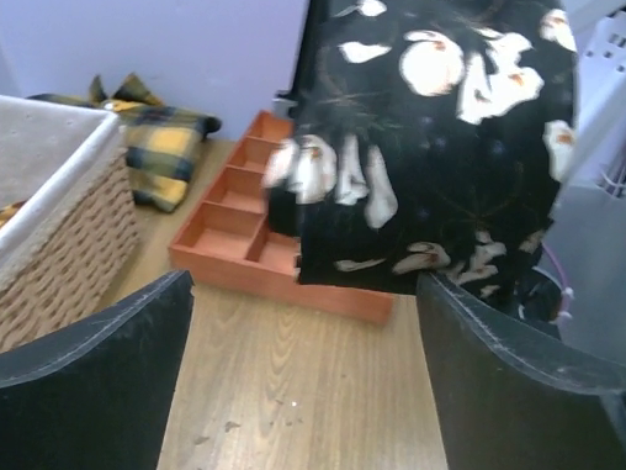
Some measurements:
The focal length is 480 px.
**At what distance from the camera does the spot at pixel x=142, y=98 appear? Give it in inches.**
31.0 in or so.

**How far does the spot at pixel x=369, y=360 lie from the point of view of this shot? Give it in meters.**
It's about 0.516 m away.

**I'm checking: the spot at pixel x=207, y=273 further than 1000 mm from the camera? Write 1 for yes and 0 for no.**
0

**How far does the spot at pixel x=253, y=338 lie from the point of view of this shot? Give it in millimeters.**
525 mm or so.

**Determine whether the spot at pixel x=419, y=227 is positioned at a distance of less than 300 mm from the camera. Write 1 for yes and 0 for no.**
1

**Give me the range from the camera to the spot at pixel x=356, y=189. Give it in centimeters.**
Somewhere near 12.1 cm.

